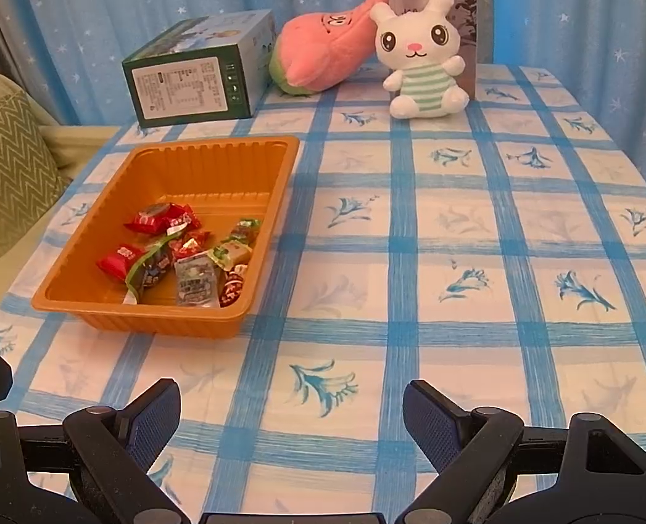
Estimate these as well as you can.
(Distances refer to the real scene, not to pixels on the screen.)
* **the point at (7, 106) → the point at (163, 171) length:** 0.95 m.
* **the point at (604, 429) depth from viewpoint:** 0.08 m.
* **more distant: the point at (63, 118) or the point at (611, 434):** The point at (63, 118).
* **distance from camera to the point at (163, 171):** 0.55 m.
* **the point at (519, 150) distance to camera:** 0.57 m.
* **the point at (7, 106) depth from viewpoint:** 1.07 m.
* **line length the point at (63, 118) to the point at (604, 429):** 1.69 m.
